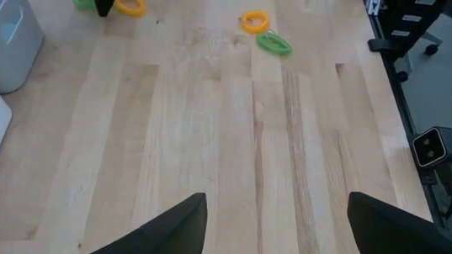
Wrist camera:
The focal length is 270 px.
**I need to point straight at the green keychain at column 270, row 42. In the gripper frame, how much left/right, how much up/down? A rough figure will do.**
right 0.02 m, then up 0.08 m

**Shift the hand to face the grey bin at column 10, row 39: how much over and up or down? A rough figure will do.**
left 0.30 m, then up 0.07 m

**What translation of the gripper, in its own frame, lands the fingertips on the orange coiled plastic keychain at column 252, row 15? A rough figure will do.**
left 0.01 m, then up 0.12 m, then forward 0.43 m

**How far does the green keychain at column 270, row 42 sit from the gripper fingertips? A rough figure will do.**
roughly 0.39 m

